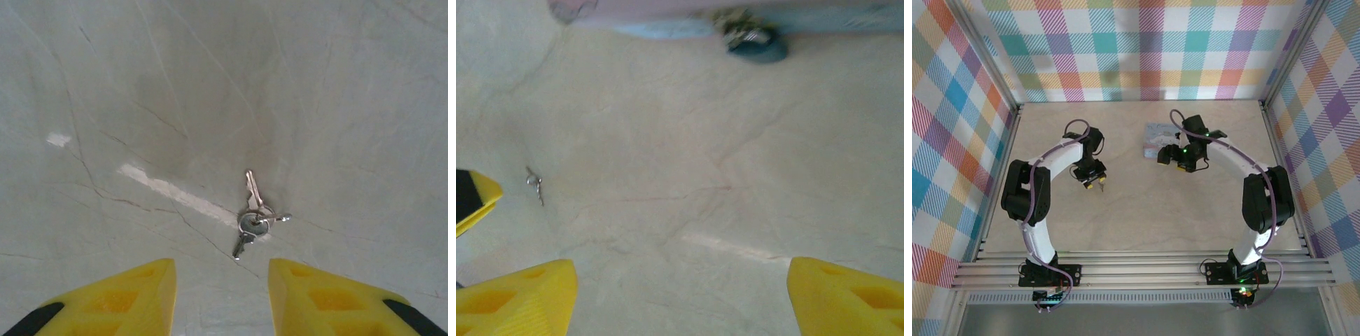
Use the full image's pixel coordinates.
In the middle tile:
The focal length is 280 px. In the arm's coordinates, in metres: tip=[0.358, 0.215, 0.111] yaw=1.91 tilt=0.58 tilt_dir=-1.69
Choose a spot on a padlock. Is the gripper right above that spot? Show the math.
Padlock: pixel (758, 47)
Where the gripper would land: (758, 195)
Offset right in the picture ≈ 0.005 m
Offset up in the picture ≈ 0.082 m
Picture right, in the arm's axes = (cos(yaw), sin(yaw)) = (cos(1.91), sin(1.91)) = (-0.333, 0.943)
Picture up, in the arm's axes = (-sin(yaw), cos(yaw)) = (-0.943, -0.333)
Move = offset right · picture right + offset up · picture up = 0.005 · (-0.333, 0.943) + 0.082 · (-0.943, -0.333) = (-0.079, -0.023) m
Target = tip + move = (0.358, 0.215) + (-0.079, -0.023) = (0.279, 0.192) m
Length of the move = √((-0.079)² + (-0.023)²) = 0.082 m
Lined up (within 0.02 m)? 0.082 ≥ 0.02, so no
